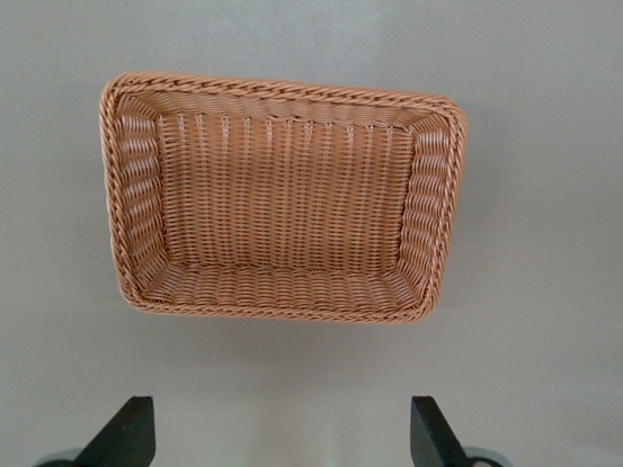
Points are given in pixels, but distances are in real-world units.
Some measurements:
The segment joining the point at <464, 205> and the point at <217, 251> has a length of 29 cm.
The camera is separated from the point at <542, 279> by 55 cm.
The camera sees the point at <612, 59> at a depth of 46 cm.
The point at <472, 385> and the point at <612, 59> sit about 43 cm from each other.
